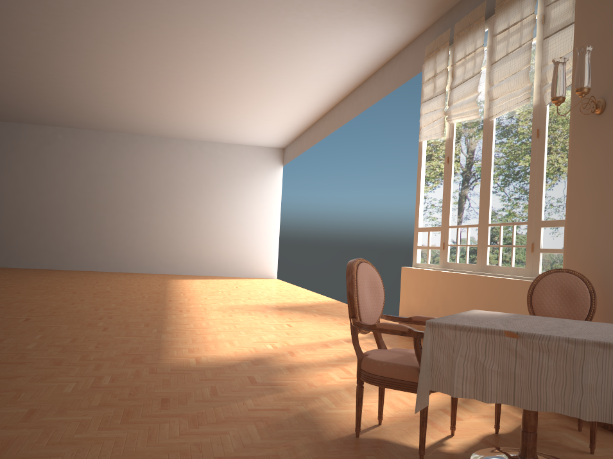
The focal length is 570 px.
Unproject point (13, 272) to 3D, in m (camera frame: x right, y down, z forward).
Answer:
(-7.10, 1.05, 13.78)

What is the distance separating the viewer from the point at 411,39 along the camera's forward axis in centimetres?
807

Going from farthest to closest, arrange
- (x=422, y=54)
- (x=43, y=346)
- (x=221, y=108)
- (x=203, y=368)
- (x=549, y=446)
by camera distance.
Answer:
1. (x=221, y=108)
2. (x=422, y=54)
3. (x=43, y=346)
4. (x=203, y=368)
5. (x=549, y=446)

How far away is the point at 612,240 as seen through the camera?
338 centimetres

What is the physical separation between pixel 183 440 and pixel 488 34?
5.02 meters

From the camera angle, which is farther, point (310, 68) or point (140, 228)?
point (140, 228)

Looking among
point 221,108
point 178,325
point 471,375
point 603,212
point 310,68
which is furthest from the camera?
point 221,108

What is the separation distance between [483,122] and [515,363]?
408 centimetres

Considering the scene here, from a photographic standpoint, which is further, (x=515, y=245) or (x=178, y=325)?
(x=178, y=325)

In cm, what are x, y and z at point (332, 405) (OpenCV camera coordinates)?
(16, 110, 353)

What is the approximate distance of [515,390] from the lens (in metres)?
2.30

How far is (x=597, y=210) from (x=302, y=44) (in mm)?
5946

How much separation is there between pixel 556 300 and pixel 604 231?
0.52 m

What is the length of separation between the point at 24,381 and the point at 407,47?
6725 millimetres

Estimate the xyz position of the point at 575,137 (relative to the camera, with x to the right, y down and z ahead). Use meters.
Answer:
(1.77, -0.61, 3.75)

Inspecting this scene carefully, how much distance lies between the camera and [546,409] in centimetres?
222

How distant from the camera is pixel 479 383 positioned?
2.37 m

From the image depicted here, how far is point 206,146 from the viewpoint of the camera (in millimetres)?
16956

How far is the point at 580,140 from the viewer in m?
3.70

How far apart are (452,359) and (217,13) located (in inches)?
252

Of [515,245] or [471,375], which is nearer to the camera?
[471,375]

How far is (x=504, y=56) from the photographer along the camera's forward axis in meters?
5.47

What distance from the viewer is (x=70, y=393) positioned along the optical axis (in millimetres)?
3486
